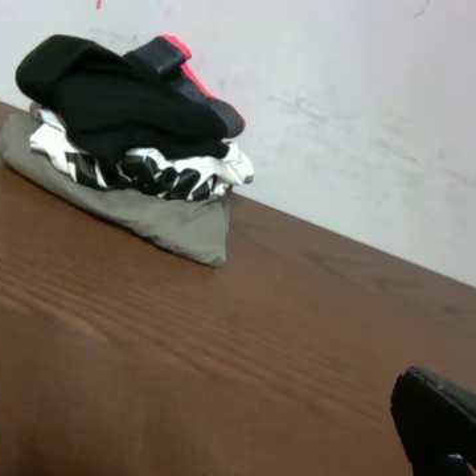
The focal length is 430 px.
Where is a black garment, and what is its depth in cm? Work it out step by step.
Location: (122, 110)
Endpoints: (29, 53), (187, 157)
Size in pixels = sqrt((187 - 29)^2 + (157 - 53)^2) = 189 px
Physical size: about 19.3 cm
Distance from the camera = focal length * physical size / size in pixels = 430 * 19.3 / 189 = 43.9 cm
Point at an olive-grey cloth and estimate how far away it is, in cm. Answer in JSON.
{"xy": [184, 225], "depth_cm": 43.4}
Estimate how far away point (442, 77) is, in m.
0.525
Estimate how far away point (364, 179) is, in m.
0.596
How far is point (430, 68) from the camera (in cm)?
52.2
